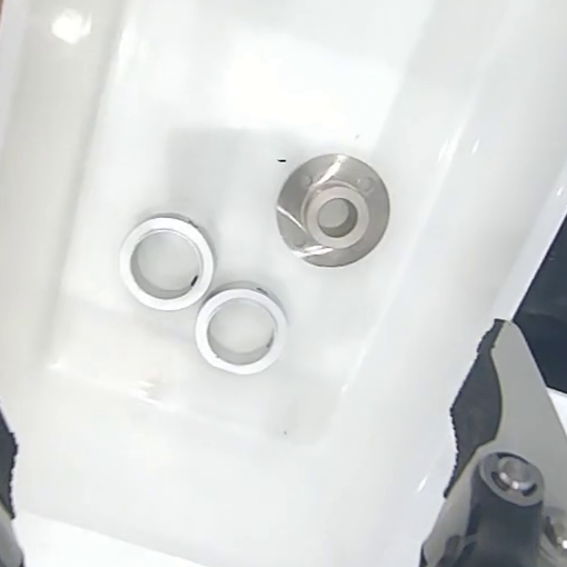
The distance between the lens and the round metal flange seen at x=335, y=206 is 10.5in.
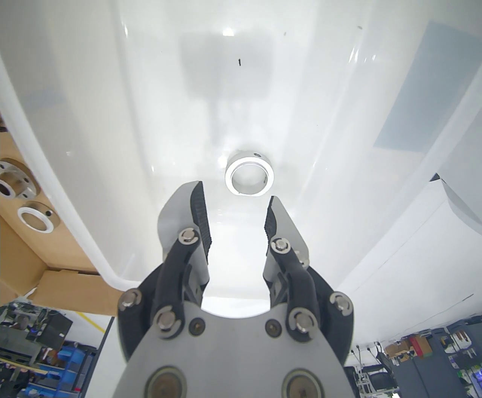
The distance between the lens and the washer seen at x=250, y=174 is 7.4in.
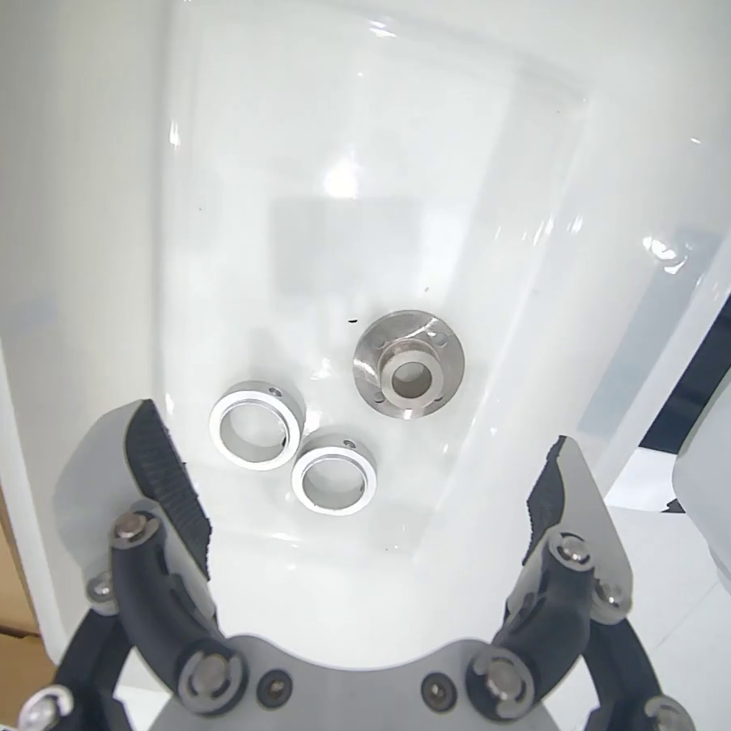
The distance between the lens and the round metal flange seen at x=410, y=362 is 6.9in.
